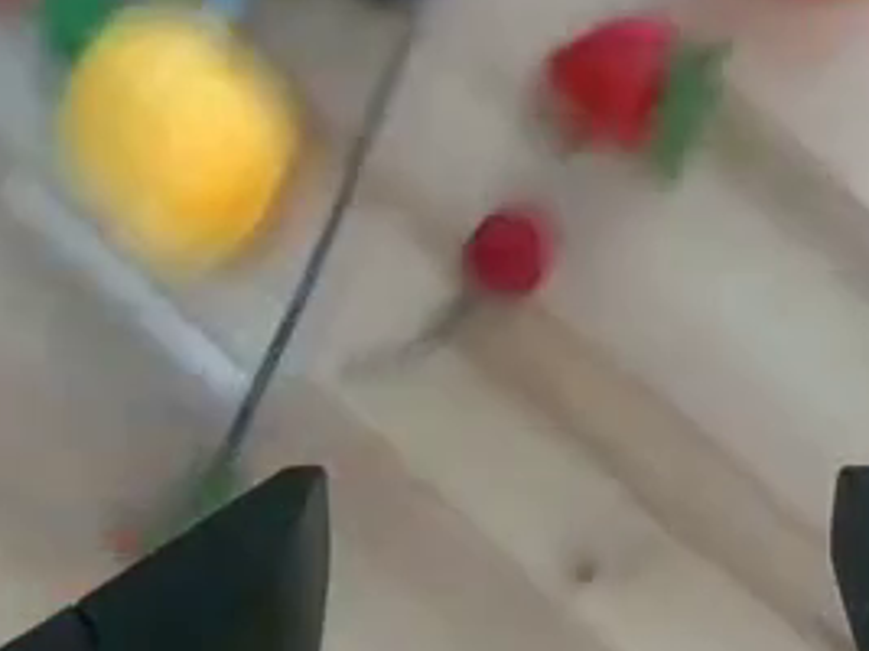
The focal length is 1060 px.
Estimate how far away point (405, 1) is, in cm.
27.9
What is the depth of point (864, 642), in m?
0.100
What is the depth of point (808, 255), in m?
0.281
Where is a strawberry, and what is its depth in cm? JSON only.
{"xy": [626, 76], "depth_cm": 25.5}
